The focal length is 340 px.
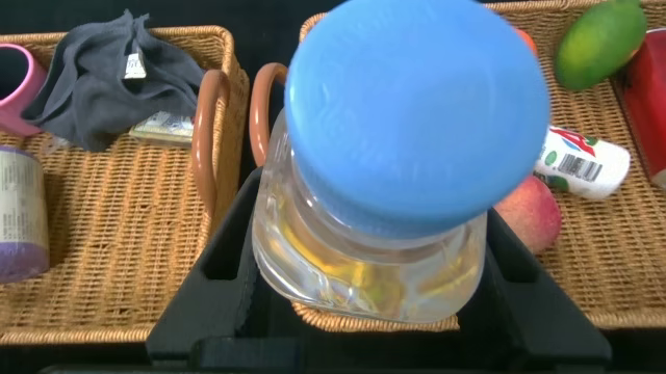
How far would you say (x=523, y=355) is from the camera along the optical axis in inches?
2.98

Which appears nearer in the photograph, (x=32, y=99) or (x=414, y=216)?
(x=414, y=216)

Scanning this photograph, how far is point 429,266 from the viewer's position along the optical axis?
8.2cm

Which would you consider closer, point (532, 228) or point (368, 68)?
point (368, 68)

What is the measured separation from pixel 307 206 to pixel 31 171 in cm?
36.0

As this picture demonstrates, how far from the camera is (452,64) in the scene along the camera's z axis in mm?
61

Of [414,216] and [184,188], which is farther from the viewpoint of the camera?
[184,188]

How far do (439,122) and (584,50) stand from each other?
368 mm

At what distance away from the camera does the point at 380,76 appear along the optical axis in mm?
61

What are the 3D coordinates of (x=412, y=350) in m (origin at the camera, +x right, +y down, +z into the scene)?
(0.067, 0.131, 0.276)

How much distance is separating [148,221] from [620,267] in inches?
17.01

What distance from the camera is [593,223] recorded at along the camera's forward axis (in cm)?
30.5

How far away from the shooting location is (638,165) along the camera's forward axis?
32.3 cm

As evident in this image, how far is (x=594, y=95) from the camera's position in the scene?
0.364m

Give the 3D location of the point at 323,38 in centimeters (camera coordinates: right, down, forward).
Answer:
(-0.1, -2.9, 6.4)

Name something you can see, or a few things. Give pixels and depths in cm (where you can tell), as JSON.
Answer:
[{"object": "clear bottle", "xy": [376, 244]}, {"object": "small white bottle", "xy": [583, 164], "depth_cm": 27.7}, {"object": "light-blue cap", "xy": [417, 104], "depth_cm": 5.9}]

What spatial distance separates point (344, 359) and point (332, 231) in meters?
0.238

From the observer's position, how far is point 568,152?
0.280 metres
